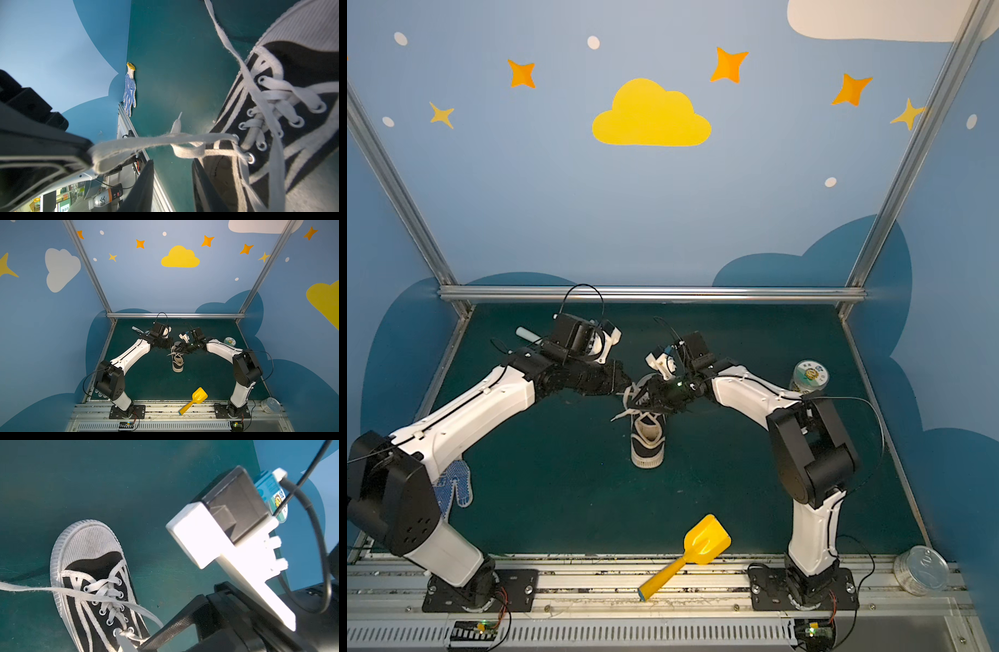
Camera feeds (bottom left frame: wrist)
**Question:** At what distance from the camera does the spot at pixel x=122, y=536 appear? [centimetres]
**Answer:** 28

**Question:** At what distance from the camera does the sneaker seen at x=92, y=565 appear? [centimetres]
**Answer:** 21

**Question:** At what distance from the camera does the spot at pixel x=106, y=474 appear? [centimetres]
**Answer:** 29

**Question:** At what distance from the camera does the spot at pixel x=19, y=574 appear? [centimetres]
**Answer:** 19

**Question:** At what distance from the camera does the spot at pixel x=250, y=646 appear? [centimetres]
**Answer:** 11

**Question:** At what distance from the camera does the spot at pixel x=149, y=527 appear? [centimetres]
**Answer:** 32

